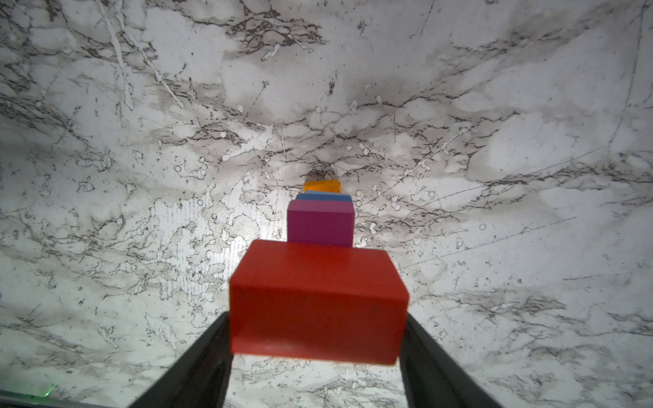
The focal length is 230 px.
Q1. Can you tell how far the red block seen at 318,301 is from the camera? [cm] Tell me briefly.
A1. The red block seen at 318,301 is at a depth of 7.3 centimeters.

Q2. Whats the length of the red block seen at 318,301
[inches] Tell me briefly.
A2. A ruler laid along the red block seen at 318,301 would read about 2.3 inches.

